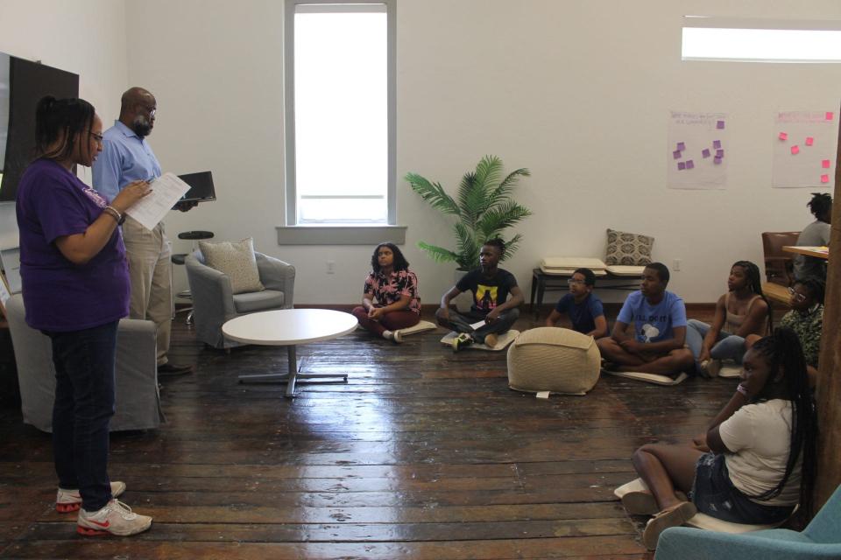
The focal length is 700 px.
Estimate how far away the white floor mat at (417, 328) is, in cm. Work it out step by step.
Edge pixels: (398, 331), (435, 323)
True size ≈ 32.5 cm
Size in pixels = √((435 - 398)² + (331 - 323)²) = 38 px
Depth = focal length × true size / size in pixels = 700 × 32.5 / 38 = 598.7 cm
